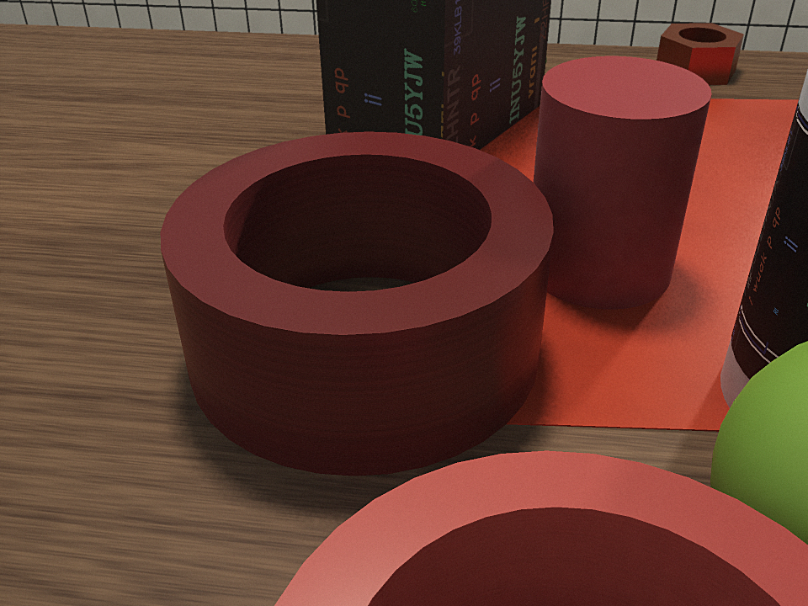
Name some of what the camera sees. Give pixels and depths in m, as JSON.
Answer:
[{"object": "nut", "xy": [700, 55], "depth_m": 0.425}]

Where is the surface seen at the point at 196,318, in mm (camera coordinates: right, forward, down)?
(-53, 210, 4)

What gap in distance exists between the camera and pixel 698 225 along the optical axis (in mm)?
321

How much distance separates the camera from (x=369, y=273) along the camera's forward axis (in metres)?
0.294

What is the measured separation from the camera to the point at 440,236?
0.274m

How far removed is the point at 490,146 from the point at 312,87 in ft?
0.378

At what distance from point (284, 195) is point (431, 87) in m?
0.099

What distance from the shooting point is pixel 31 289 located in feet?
0.957

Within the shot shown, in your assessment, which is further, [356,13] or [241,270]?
[356,13]

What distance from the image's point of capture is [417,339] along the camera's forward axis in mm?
195

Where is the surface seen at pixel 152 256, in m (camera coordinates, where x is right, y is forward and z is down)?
(-0.094, 0.308, -0.017)

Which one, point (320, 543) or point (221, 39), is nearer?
point (320, 543)

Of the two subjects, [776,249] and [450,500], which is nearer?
[450,500]

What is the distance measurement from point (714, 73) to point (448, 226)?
23.9 cm

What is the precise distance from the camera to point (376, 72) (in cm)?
34.5

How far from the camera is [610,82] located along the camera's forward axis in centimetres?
25.9

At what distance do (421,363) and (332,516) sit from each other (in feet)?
0.153

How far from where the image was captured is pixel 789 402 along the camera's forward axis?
0.530 ft
